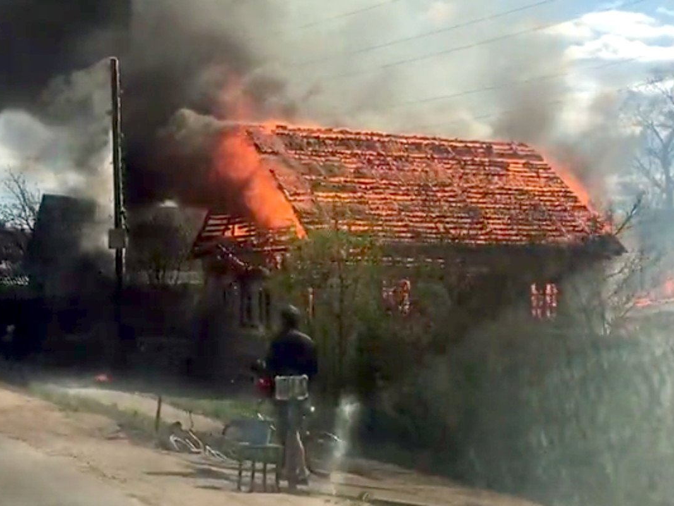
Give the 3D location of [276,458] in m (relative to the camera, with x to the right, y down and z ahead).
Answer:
(-0.49, 1.65, 9.31)

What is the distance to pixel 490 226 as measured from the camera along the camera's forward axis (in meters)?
13.7

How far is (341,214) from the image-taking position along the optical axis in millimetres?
13807

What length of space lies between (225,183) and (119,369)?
4126 millimetres

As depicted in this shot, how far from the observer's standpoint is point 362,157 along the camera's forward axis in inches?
775

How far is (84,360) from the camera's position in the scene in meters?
22.5

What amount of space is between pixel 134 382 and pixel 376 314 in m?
7.91

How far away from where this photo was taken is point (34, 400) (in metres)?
16.8

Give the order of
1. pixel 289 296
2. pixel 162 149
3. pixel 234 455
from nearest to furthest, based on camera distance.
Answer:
pixel 234 455 < pixel 289 296 < pixel 162 149

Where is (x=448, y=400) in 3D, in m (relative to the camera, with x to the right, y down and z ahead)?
(1.04, 1.37, 10.76)

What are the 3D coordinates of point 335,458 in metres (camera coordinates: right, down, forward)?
(-0.01, 1.89, 10.67)

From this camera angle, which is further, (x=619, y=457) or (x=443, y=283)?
(x=443, y=283)

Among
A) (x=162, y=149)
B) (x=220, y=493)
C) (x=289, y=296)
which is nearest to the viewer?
(x=220, y=493)

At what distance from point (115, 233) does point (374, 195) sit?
4819mm

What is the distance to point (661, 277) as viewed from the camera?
10807 millimetres

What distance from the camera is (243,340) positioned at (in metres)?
18.2

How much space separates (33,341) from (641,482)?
18897 mm

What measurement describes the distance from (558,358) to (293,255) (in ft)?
12.0

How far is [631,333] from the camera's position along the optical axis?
10254 mm

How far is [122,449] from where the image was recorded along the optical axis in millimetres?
11745

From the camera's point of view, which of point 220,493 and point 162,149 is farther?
point 162,149

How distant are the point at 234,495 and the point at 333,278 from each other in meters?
3.80

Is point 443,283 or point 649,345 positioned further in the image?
point 443,283
